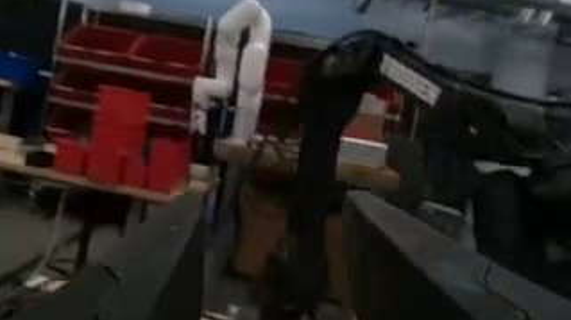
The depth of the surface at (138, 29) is 4.12 m.
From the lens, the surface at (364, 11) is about 5.16 m away.
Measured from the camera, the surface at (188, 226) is 0.09 m away.
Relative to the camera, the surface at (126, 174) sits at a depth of 2.15 m.
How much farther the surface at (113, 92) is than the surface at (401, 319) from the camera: 2.07 m.
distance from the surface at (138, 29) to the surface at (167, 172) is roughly 2.26 m
